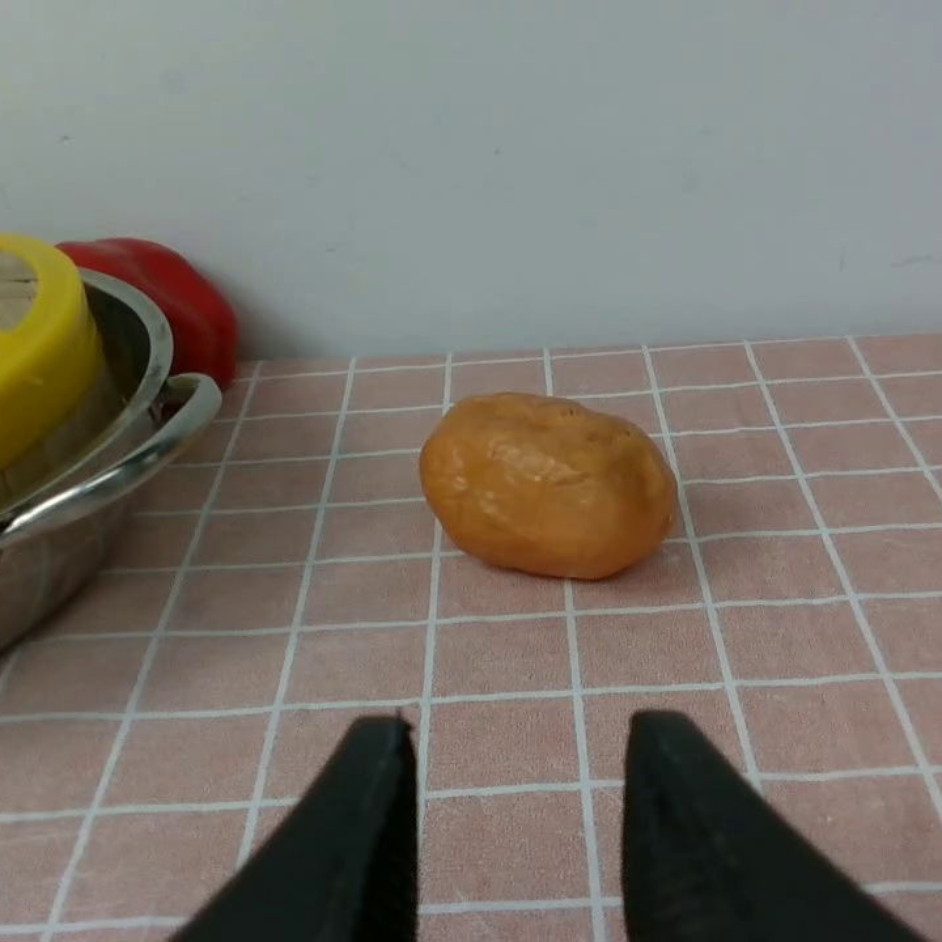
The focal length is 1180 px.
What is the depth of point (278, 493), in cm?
48.6
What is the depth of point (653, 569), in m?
0.417
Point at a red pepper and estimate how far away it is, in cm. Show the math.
Position in the image: (134, 259)
Opposite edges: (109, 238), (234, 372)
Size in pixels = √((234 − 109)² + (372 − 238)²) = 183 px
Actual size ≈ 8.1 cm
Depth = focal length × actual size / size in pixels = 1180 × 8.1 / 183 = 52.2 cm
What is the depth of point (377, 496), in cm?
47.7
